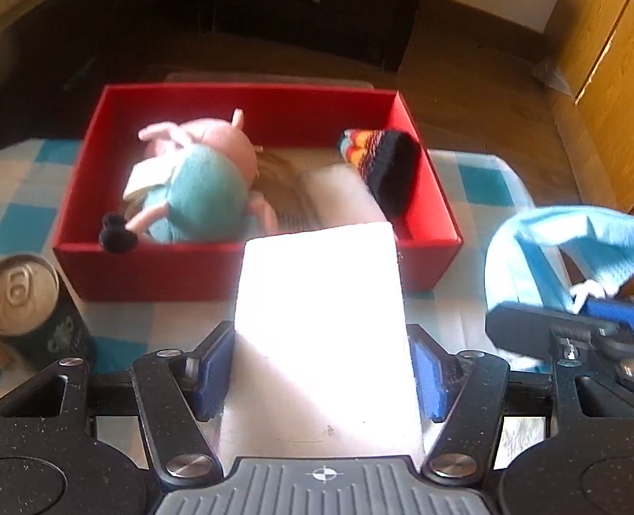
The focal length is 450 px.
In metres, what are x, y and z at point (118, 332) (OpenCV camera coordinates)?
(-0.145, 0.056, 0.304)

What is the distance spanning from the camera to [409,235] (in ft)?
1.261

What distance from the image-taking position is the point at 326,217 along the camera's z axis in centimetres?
36.9

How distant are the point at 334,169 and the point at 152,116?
0.584 feet

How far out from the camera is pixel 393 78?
1.033m

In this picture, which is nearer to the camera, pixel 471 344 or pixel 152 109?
pixel 471 344

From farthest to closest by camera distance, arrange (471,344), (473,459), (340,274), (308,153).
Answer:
(308,153) → (471,344) → (340,274) → (473,459)

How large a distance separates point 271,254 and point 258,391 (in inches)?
2.12

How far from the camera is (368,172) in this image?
0.380 meters

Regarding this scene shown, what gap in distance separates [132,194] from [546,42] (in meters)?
1.355

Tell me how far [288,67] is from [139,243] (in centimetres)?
84.7

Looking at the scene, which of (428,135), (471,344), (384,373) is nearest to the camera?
(384,373)

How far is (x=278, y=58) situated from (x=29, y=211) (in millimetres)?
816

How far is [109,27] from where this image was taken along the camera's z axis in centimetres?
66.6

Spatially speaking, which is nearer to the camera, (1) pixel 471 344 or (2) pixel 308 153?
(1) pixel 471 344

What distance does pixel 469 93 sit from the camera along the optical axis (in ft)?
3.488

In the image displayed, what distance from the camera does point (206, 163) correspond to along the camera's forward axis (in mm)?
281

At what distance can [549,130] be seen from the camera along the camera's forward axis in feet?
3.405

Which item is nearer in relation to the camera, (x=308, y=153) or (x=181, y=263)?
(x=181, y=263)

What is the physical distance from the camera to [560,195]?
89.2 cm

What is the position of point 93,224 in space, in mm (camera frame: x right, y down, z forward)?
(-173, -24, 317)

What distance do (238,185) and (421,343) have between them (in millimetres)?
192

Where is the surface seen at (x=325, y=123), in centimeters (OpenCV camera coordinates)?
(0.9, -13.0, 42.4)
